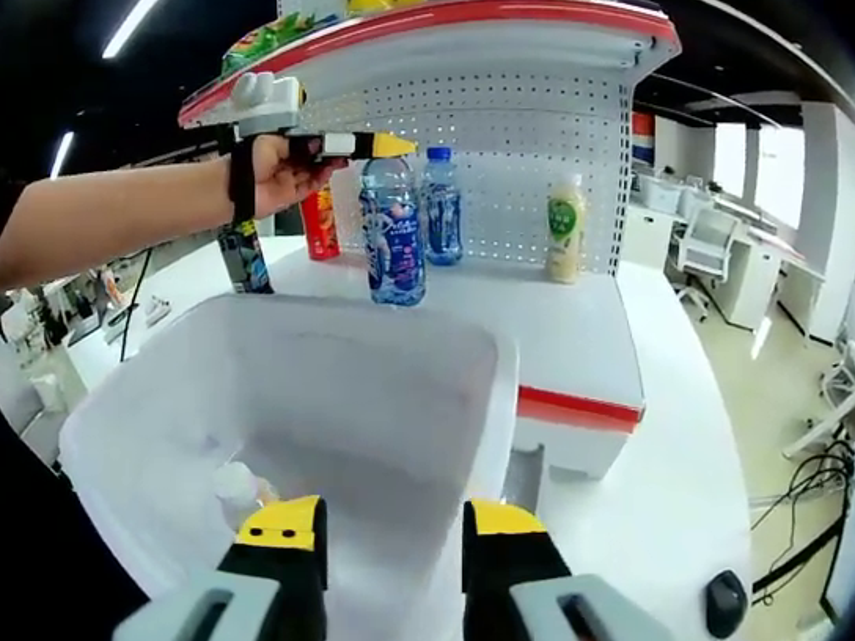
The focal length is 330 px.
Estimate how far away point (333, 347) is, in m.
0.36
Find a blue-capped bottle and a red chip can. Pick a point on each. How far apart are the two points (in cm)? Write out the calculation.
Blue-capped bottle: pixel (395, 255), depth ≈ 36.4 cm
Red chip can: pixel (318, 208), depth ≈ 60.2 cm
Offset across the image ≈ 22.6 cm
Depth offset = 60.2 - 36.4 = 23.8 cm
Distance = sqrt(offset across the image^2 + depth offset^2) = sqrt(22.6^2 + 23.8^2) = 32.8 cm
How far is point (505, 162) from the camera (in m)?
0.50
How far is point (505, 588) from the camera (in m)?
0.06
